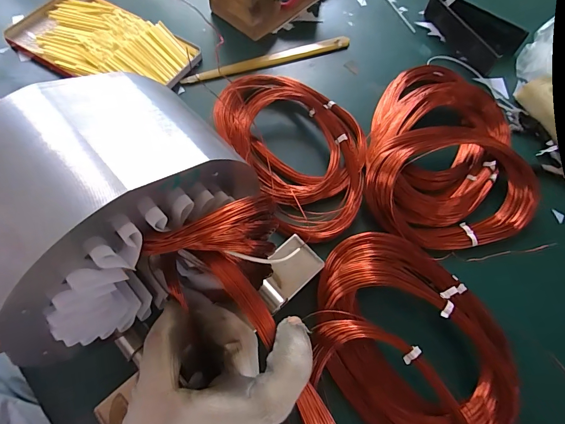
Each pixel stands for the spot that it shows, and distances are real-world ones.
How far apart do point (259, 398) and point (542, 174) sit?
0.383m

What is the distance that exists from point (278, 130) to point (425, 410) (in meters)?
0.293

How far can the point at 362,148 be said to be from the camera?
0.363 metres

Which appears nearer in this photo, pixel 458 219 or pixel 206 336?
pixel 206 336

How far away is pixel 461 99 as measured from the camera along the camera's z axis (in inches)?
15.07

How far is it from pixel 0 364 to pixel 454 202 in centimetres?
56.0

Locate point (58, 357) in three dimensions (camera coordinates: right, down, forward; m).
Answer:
(-0.119, 0.077, 0.186)

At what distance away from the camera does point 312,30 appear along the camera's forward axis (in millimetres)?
460

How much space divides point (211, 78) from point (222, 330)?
0.305 meters

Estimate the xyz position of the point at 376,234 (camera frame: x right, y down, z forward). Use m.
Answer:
(0.085, 0.021, 0.317)

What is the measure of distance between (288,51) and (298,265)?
28.2 centimetres

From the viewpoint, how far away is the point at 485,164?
36.0cm

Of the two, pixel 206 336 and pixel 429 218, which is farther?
pixel 429 218

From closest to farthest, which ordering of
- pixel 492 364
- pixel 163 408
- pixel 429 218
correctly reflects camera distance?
pixel 163 408 < pixel 492 364 < pixel 429 218

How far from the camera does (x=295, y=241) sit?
0.303 meters

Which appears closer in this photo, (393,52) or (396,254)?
(396,254)

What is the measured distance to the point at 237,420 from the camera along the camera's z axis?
0.164 m

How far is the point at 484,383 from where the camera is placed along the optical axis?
261 mm

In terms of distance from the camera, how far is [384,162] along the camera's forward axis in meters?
0.355

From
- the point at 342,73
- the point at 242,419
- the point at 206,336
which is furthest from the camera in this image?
the point at 342,73

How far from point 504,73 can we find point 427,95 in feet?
0.457

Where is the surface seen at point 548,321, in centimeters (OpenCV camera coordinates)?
(23.9, 9.8, 31.6)

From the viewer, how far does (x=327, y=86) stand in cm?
41.5
